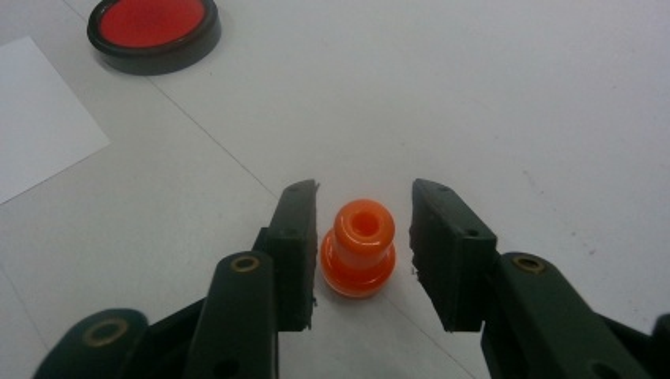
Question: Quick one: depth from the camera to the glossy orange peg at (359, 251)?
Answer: about 0.098 m

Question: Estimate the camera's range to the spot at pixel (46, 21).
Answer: about 0.206 m

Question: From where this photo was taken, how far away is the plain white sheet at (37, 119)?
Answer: about 0.166 m

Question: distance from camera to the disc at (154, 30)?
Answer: about 0.183 m

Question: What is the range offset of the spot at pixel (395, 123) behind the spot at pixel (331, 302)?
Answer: about 0.044 m

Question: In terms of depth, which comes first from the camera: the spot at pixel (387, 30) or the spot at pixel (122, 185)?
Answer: the spot at pixel (122, 185)

